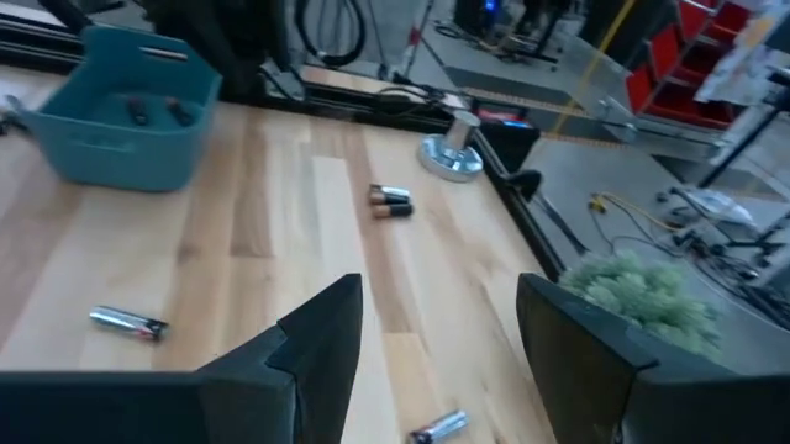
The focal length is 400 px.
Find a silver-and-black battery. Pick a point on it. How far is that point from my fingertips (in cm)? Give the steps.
Where the fingertips would meet: pixel (440, 291), depth ≈ 10.9 cm
Silver-and-black battery: pixel (132, 324), depth ≈ 28.5 cm
Ahead = object depth − fingertip depth = 28.5 − 10.9 = 17.6 cm
Right of the fingertips ≈ -20.5 cm
Down from the fingertips ≈ 5.5 cm
Straight-line distance = √(ahead² + right² + down²) = √(17.6² + (-20.5)² + 5.5²) = 27.6 cm
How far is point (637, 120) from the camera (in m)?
3.665
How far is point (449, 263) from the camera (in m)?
0.455
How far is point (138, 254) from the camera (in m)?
0.341
